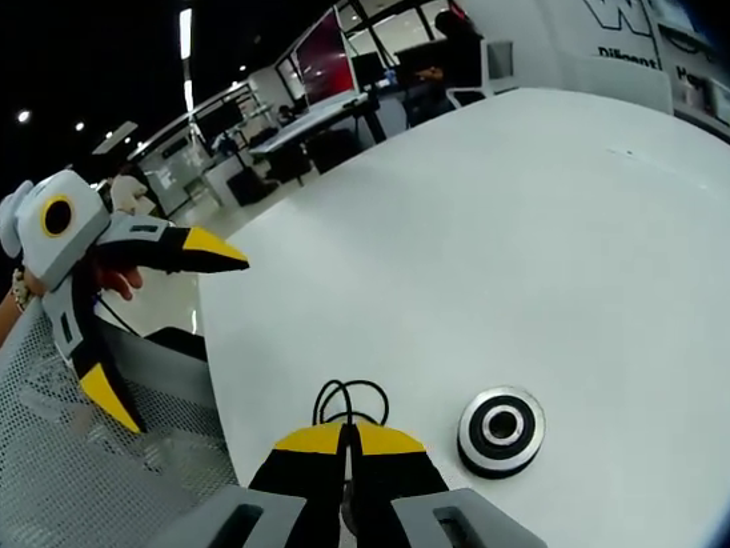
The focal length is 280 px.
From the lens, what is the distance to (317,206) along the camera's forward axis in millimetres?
422

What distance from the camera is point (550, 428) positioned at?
0.345ft

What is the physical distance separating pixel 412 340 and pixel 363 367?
0.037 meters

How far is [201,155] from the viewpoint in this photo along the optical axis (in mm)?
3876

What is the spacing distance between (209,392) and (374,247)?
8.49 inches

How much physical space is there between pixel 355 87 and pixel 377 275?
47.4 centimetres

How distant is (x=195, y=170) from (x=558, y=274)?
5127 mm

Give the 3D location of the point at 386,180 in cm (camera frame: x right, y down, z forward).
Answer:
(3.3, -13.8, 40.2)

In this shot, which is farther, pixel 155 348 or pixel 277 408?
pixel 155 348

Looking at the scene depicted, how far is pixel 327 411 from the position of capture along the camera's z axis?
0.530 feet

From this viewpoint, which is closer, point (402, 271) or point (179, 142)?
point (402, 271)

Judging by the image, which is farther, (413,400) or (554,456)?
(413,400)

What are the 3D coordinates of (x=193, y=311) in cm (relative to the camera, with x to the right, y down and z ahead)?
(-124.9, 26.8, 178.0)

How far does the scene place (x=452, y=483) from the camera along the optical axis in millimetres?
105

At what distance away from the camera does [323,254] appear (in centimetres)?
30.5

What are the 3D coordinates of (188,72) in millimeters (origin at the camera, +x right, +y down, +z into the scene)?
(-2455, -2923, 2661)

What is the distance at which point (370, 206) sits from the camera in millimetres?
352

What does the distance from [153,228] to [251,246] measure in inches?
9.59

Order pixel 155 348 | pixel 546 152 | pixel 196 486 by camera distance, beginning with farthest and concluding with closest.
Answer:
pixel 546 152, pixel 155 348, pixel 196 486

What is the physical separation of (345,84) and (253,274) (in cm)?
47.8

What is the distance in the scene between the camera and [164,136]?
3.507 metres

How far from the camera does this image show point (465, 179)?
327mm

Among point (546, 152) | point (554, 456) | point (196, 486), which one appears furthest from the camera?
point (546, 152)
